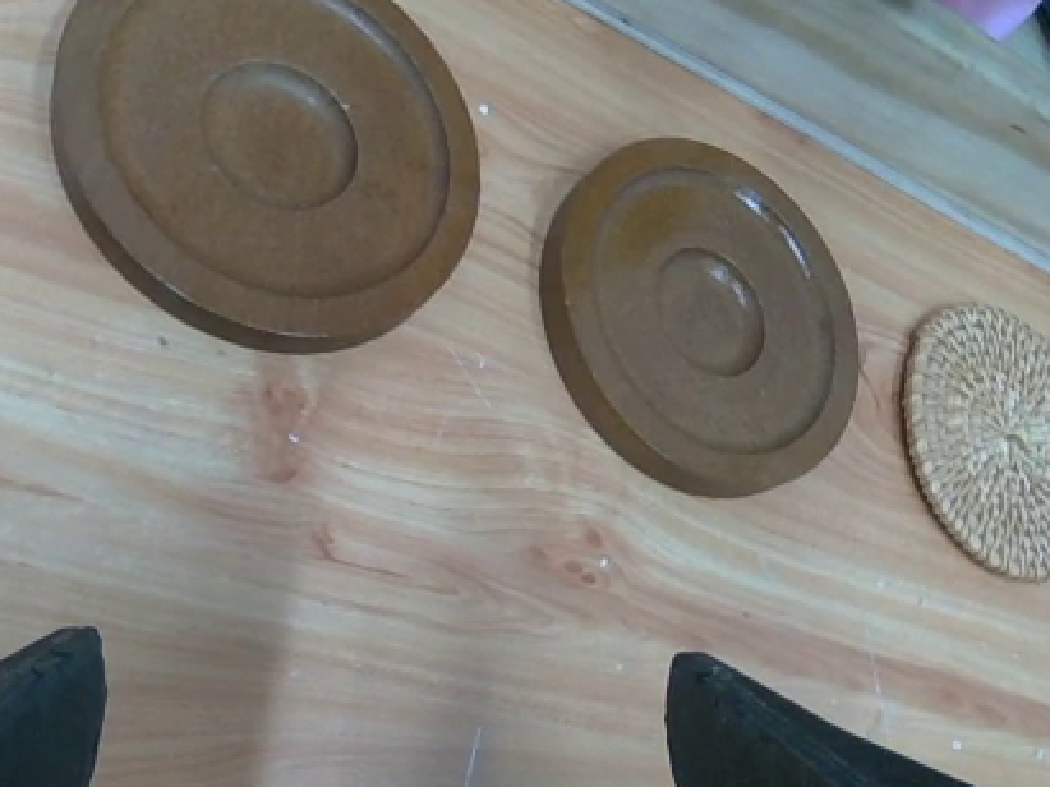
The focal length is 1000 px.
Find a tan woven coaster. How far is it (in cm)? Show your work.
Position in the image: (997, 425)
Opposite edges: (960, 308), (1043, 579)
Span in the image = √((1043 − 960)² + (579 − 308)²) = 283 px
Actual span ≈ 9.7 cm
Distance from the camera = focal length × actual span / span in the image = 1000 × 9.7 / 283 = 34.3 cm
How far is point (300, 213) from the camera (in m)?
0.245
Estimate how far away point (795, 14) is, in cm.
29.3
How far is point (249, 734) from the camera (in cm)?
22.4
